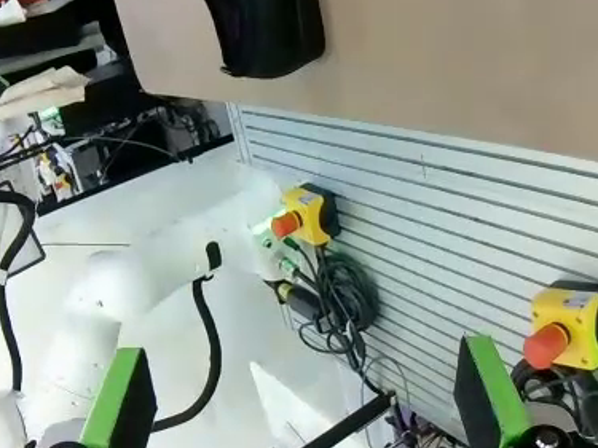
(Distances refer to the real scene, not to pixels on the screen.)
How long would a straight line from the point at x=195, y=271 to the point at x=584, y=83 be?
The distance of the point at x=195, y=271 from the point at x=584, y=83 is about 756 millimeters.

What is the distance between the point at x=112, y=271 and the point at x=177, y=236, measured point to point?
Measured point to point, the point at x=112, y=271 and the point at x=177, y=236 are 132 millimeters apart.

Which one is more distant from the lens: the point at x=195, y=271 or the point at x=584, y=83?
Of the point at x=195, y=271 and the point at x=584, y=83, the one farther from the camera is the point at x=195, y=271.

distance camera the point at x=257, y=216
The z-distance from the camera to the point at x=257, y=216 is 1016 millimeters.

what is distance between the point at x=385, y=137 and the point at x=313, y=179
Taking depth into account, the point at x=385, y=137 and the point at x=313, y=179 are 224 millimeters apart.

Estimate how far from the lens the point at x=112, y=271 is.
The depth of the point at x=112, y=271 is 902 millimeters.

